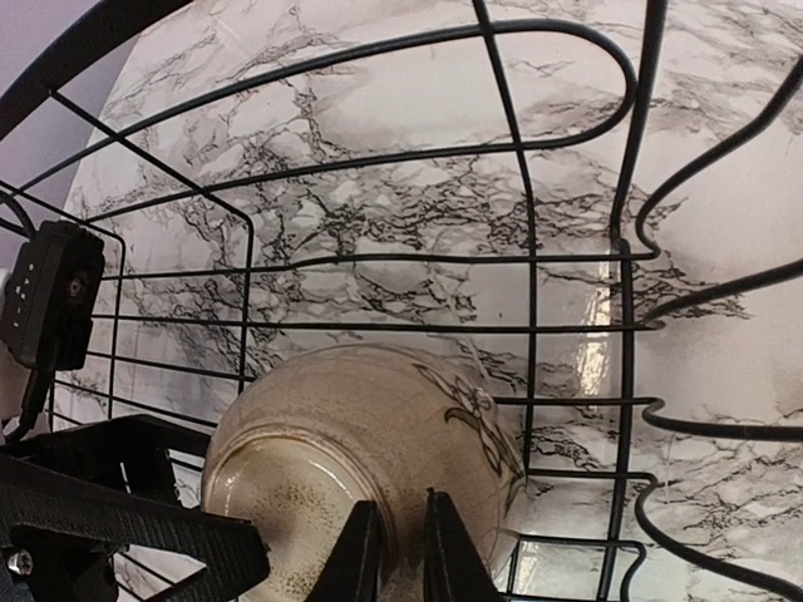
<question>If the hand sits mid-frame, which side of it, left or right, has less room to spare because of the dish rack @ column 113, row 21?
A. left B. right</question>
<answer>A</answer>
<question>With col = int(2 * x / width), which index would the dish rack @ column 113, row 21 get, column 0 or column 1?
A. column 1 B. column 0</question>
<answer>B</answer>
